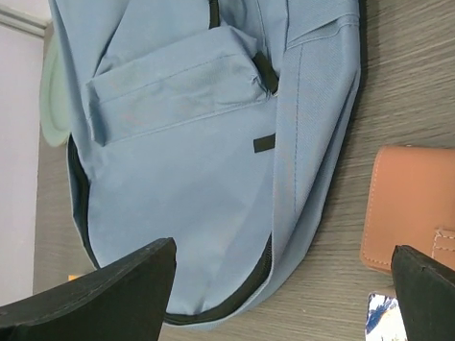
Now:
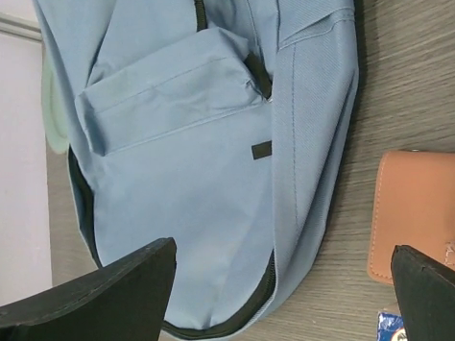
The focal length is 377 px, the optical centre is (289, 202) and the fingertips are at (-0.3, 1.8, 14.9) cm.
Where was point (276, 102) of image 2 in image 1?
[282, 97]
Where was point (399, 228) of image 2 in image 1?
[392, 217]
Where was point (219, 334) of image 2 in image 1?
[210, 318]
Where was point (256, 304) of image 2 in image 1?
[250, 288]
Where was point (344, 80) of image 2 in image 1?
[346, 79]
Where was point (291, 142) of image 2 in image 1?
[294, 136]
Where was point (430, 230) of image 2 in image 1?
[420, 217]
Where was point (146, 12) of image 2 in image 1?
[159, 9]
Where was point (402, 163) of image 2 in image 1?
[397, 157]
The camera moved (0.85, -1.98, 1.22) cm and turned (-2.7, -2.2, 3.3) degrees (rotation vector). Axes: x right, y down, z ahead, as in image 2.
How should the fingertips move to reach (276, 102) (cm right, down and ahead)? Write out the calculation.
Same point in image 1: (282, 97)
Lens distortion: small
Without the rotation = (282, 97) rotated by (2.7, 2.2, -3.3) degrees = (290, 78)
Shift in y = 78 − 102 = -24 px
Pixels from centre = 78 − 202 = -124 px
Depth = (focal length × move down − pixels from centre × move ahead) ÷ shift = (377 × (-1.98) − (-124) × 1.22) ÷ (-24) = (-746.46 − (-151.28)) ÷ (-24) = -595.18 ÷ (-24) = 24.8 cm
Right of the camera = (x − centre x) × depth ÷ focal length = (276 − 289) × 24.8 ÷ 377 = -0.9 cm
Down from the camera = (y − centre y) × depth ÷ focal length = (102 − 202) × 24.8 ÷ 377 = -6.6 cm
Offset = (right, down, depth) − fingertips = (-0.9, -6.6, 24.8) − (-0.3, 1.8, 14.9) = (-0.6, -8.4, 9.9) cm
Would the fingertips close on that exact spot? no
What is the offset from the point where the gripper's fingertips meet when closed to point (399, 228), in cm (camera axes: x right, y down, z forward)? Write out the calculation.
Same point in image 1: (392, 217)
Lens distortion: small
Without the rotation = (392, 217) rotated by (2.7, 2.2, -3.3) degrees = (408, 193)
Shift in y = 193 − 228 = -35 px
Pixels from centre = 193 − 202 = -9 px
Depth = (focal length × move down − pixels from centre × move ahead) ÷ shift = (377 × (-1.98) − (-9) × 1.22) ÷ (-35) = (-746.46 − (-10.98)) ÷ (-35) = -735.48 ÷ (-35) = 21.0 cm
Right of the camera = (x − centre x) × depth ÷ focal length = (399 − 289) × 21.0 ÷ 377 = 6.1 cm
Down from the camera = (y − centre y) × depth ÷ focal length = (228 − 202) × 21.0 ÷ 377 = 1.4 cm
Offset = (right, down, depth) − fingertips = (6.1, 1.4, 21.0) − (-0.3, 1.8, 14.9) = (6.4, -0.4, 6.1) cm
Would the fingertips close on that exact spot? no
